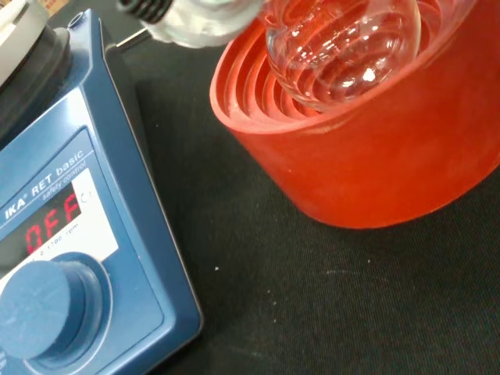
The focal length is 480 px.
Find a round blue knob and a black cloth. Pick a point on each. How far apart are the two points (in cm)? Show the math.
Round blue knob: at (42, 298), depth ≈ 15.0 cm
Black cloth: at (302, 296), depth ≈ 15.3 cm
Offset in the image plane ≈ 8.1 cm
Depth offset = 15.3 − 15.0 = 0.3 cm
Straight-line distance = √(offset in the image plane² + depth offset²) = √(8.1² + 0.3²) = 8.1 cm
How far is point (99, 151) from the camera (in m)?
0.18
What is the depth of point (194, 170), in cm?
23.5
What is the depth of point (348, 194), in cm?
14.3
